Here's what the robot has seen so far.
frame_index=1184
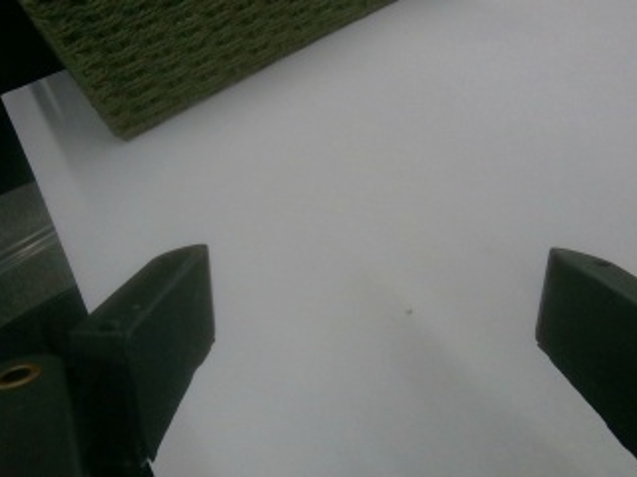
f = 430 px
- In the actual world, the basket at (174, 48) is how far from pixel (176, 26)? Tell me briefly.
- ~16 mm
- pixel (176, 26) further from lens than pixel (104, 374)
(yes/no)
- Yes
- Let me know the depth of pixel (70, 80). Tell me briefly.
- 453 mm or so.
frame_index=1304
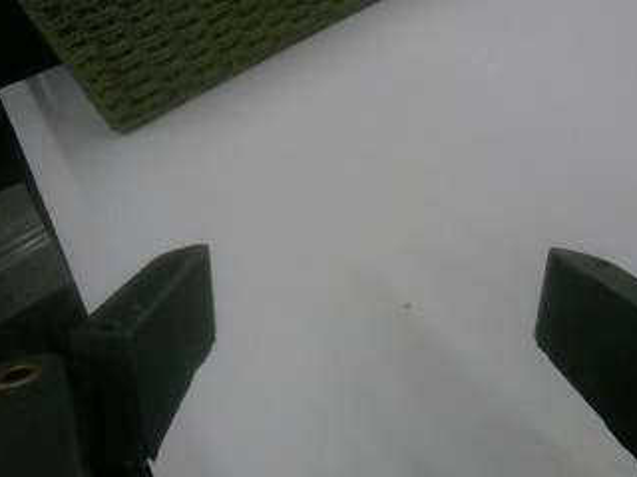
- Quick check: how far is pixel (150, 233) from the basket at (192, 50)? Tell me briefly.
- Straight line: 165 mm.
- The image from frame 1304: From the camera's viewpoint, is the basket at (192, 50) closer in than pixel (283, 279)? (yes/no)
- No
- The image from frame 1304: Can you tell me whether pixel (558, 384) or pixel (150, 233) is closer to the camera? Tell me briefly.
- Should be pixel (558, 384).
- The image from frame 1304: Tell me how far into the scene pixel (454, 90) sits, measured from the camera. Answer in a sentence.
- It's 317 mm away.
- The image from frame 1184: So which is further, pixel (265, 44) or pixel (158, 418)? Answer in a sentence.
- Pixel (265, 44) lies farther out.
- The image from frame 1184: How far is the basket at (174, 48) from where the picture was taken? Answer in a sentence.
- It's about 345 mm away.
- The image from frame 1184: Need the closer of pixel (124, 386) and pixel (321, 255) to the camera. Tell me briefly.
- Closer: pixel (124, 386)
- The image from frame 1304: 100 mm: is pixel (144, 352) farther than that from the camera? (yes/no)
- No
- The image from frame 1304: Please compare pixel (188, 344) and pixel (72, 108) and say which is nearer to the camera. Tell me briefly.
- Pixel (188, 344), I think.
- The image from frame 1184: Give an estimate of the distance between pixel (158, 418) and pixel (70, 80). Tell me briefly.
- Roughly 483 mm.
